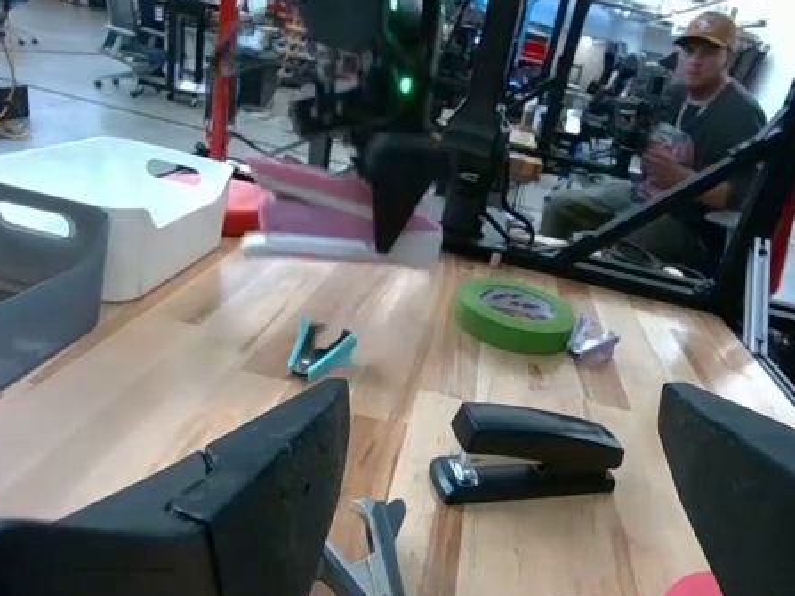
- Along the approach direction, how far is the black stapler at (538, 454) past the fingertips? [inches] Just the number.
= 7.9
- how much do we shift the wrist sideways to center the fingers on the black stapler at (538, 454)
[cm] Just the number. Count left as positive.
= -3.5
